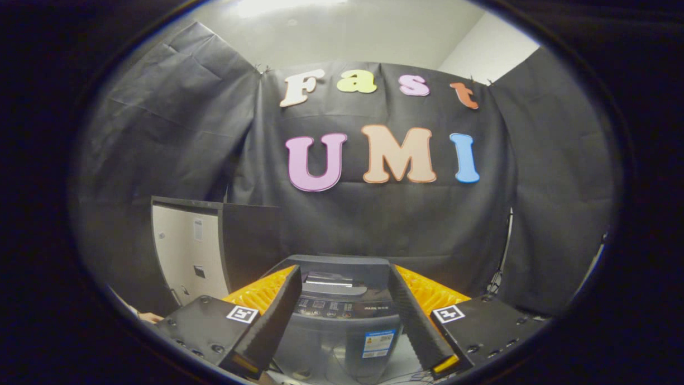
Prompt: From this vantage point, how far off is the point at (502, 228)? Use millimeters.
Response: About 676 millimeters

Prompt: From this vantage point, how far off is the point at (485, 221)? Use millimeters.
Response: About 691 millimeters

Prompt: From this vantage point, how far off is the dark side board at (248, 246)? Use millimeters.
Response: About 402 millimeters

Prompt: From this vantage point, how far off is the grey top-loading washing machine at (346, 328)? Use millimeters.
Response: About 265 millimeters

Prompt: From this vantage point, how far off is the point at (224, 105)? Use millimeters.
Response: About 707 millimeters

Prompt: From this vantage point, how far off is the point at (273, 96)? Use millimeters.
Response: About 889 millimeters

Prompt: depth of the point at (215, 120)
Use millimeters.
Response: About 671 millimeters

